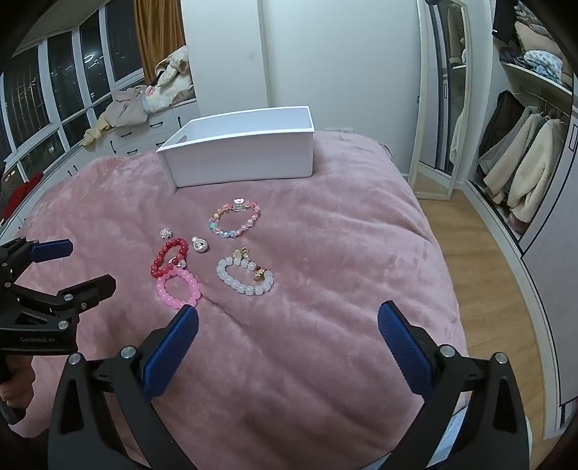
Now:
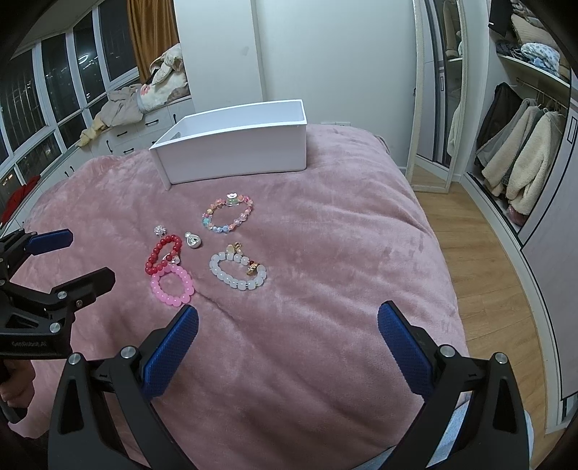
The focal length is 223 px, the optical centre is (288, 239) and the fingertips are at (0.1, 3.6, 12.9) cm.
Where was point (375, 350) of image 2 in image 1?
[381, 355]
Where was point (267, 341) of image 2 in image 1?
[274, 346]
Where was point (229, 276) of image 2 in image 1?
[237, 281]
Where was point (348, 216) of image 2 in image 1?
[354, 223]
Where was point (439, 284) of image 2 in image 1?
[442, 292]
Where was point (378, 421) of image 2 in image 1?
[381, 424]
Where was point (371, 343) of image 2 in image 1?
[377, 349]
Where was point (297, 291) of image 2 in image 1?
[304, 297]
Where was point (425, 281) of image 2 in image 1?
[429, 289]
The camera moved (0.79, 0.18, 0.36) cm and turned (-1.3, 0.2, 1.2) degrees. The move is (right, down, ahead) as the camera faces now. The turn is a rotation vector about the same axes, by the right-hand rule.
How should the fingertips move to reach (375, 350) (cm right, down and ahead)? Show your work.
Same point in image 1: (381, 355)
Lens distortion: too large to triangulate
Depth ≈ 16.5 cm
Right of the camera ≈ 7.6 cm
Down from the camera ≈ 9.6 cm
Offset = (right, down, depth) - fingertips = (7.6, 9.6, 16.5) - (0.1, 3.6, 12.9) = (7.5, 6.0, 3.6) cm
Would the fingertips close on that exact spot? no
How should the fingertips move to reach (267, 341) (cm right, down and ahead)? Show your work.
Same point in image 1: (274, 346)
Lens distortion: small
With the camera's turn undone = (274, 346) rotated by (1.3, -0.2, -1.2) degrees = (276, 340)
Disparity in x = 276 - 267 = 9 px, too small to triangulate
Depth ≈ 19.7 cm
Right of the camera ≈ -2.0 cm
Down from the camera ≈ 9.8 cm
Offset = (right, down, depth) - fingertips = (-2.0, 9.8, 19.7) - (0.1, 3.6, 12.9) = (-2.1, 6.2, 6.8) cm
Would the fingertips close on that exact spot? no
